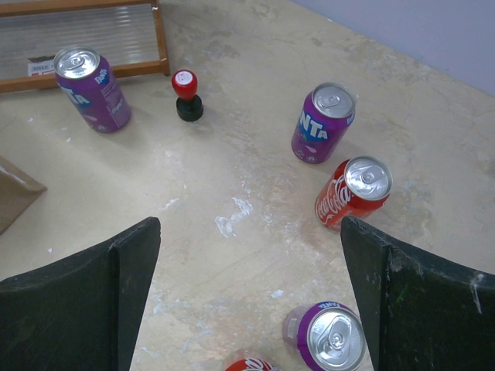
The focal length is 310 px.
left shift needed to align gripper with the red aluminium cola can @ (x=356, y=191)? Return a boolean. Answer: false
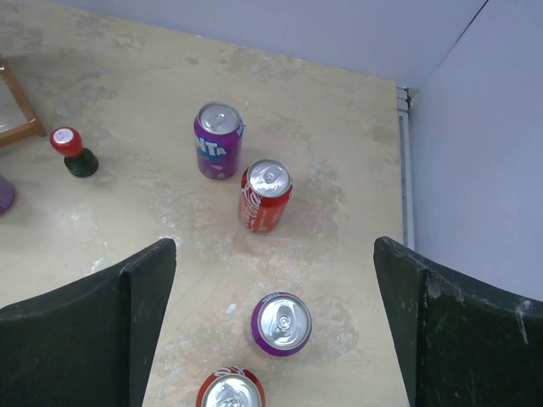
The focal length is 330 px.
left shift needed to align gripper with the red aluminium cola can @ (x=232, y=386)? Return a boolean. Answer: true
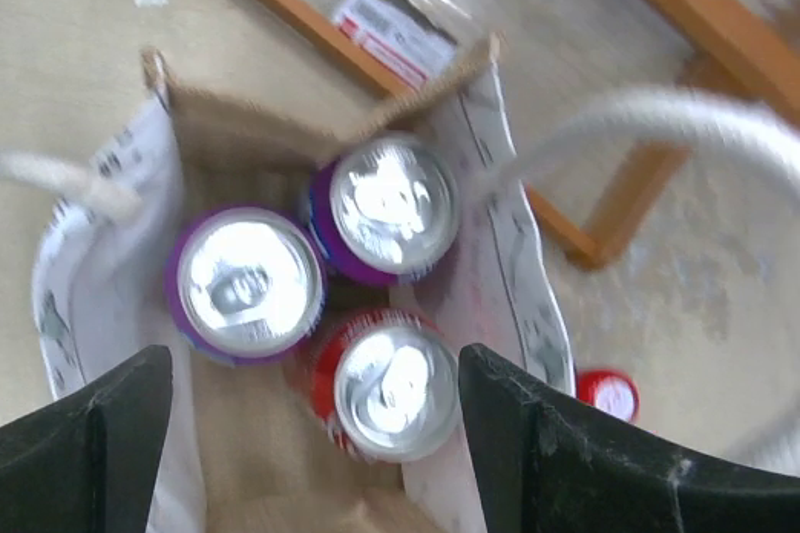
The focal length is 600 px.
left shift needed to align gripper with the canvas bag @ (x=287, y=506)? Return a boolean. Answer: true
